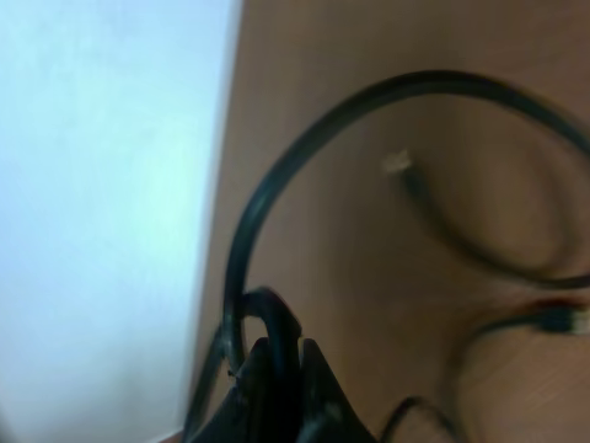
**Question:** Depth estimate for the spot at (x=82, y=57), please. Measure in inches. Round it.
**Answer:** ~16 in.

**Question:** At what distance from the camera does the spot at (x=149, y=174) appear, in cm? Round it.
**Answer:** ~53 cm.

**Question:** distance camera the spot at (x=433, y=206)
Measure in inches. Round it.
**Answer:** ~10 in.

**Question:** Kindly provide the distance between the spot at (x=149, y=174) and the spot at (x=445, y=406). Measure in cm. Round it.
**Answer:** ~44 cm.

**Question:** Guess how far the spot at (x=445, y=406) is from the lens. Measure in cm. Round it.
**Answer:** ~28 cm.

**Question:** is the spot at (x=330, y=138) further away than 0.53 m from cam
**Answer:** No.

